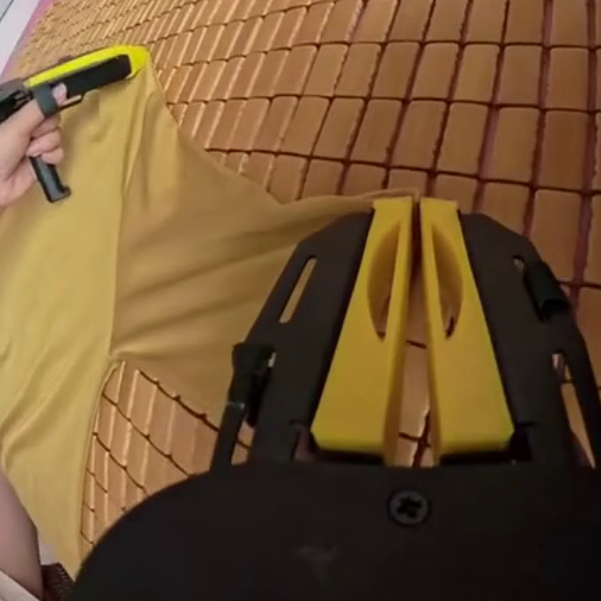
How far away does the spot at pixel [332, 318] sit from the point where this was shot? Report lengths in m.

~0.083 metres.

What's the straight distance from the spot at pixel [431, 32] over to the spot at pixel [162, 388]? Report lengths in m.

~0.279 metres.

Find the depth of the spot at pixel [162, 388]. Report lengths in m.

~0.265 metres.

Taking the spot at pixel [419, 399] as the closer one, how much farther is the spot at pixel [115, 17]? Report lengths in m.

~0.304 metres.

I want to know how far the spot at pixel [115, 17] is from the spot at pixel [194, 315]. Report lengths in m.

~0.522 metres.

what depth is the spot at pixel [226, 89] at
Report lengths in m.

~0.268 metres.

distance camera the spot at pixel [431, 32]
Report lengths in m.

~0.177 metres.

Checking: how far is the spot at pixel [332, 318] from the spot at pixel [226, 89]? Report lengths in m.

~0.252 metres.

